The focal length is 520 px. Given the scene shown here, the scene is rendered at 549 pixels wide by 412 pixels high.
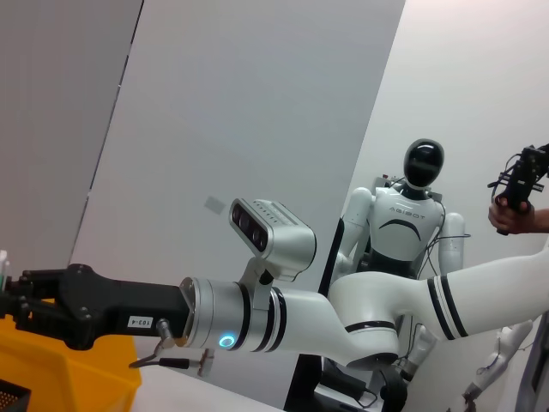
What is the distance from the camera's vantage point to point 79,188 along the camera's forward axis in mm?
828

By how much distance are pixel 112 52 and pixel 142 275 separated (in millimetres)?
356

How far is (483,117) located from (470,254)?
68.2 centimetres

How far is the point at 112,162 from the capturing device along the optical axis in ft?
2.800

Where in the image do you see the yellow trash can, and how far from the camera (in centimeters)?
[60, 373], 46.3 centimeters

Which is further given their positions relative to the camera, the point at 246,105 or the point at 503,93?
the point at 503,93

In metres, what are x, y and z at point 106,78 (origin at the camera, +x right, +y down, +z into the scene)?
(-0.252, -0.202, 0.817)

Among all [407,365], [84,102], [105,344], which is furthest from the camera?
[407,365]

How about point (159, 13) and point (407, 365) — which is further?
point (407, 365)

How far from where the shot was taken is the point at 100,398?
58.0 centimetres

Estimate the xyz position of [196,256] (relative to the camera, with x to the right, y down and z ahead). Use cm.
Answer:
(-11.8, 7.9, 85.4)

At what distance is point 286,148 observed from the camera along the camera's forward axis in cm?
84.2

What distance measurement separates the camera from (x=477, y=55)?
8.372ft

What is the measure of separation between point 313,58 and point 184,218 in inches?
13.02

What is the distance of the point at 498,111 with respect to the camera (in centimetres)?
255.7

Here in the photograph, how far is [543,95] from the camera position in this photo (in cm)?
253.9

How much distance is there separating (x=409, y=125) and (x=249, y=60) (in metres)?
1.926

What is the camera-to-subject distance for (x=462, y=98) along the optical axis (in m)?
2.568
